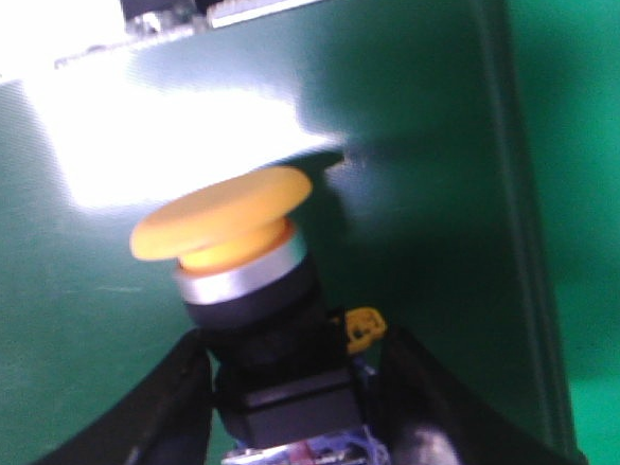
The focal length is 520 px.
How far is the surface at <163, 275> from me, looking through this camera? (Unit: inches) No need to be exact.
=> 6 in
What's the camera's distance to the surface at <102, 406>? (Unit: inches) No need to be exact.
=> 7 in
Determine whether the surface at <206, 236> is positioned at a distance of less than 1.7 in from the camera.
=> no
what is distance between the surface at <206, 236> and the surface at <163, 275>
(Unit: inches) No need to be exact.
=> 3 in
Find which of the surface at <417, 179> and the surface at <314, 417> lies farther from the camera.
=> the surface at <417, 179>
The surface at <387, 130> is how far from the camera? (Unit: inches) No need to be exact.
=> 6 in
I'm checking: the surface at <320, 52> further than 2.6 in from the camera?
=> yes
